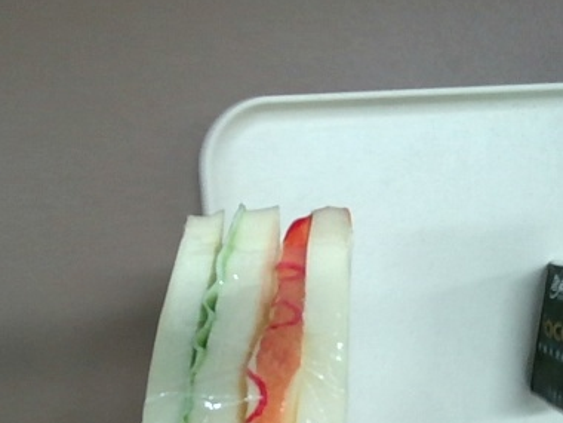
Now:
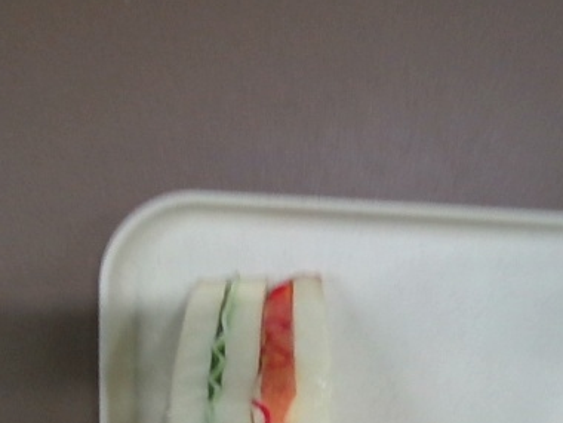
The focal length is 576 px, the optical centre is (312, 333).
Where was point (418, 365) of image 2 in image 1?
[438, 214]
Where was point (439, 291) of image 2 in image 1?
[449, 155]
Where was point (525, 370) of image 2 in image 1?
[520, 210]
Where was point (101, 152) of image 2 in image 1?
[188, 75]
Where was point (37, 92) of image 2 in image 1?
[138, 35]
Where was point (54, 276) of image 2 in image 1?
[164, 173]
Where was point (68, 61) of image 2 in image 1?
[158, 8]
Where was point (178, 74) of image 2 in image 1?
[239, 9]
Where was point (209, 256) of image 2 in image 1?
[276, 145]
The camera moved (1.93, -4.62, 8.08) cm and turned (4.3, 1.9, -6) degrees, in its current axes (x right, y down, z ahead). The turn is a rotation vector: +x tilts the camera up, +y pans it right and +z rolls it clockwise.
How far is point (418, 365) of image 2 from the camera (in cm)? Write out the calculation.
Match in image 1: (438, 214)
Lens distortion: small
Corrected for the turn = (438, 214) rotated by (-4.3, -1.9, 6) degrees = (426, 272)
Disparity in y = 272 - 365 = -93 px
Pixels from centre = 272 - 333 = -61 px
Depth = (focal length × move down - pixels from centre × move ahead) / disparity = (576 × (-4.62) - (-61) × 8.08) / (-93) = (-2661.12 - (-492.88)) / (-93) = -2168.24 / (-93) = 23.3 cm
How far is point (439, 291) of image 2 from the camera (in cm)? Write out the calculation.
Match in image 1: (449, 155)
Lens distortion: small
Corrected for the turn = (449, 155) rotated by (-4.3, -1.9, 6) degrees = (442, 216)
Disparity in y = 216 - 291 = -75 px
Pixels from centre = 216 - 333 = -117 px
Depth = (focal length × move down - pixels from centre × move ahead) / disparity = (576 × (-4.62) - (-117) × 8.08) / (-75) = (-2661.12 - (-945.36)) / (-75) = -1715.76 / (-75) = 22.9 cm
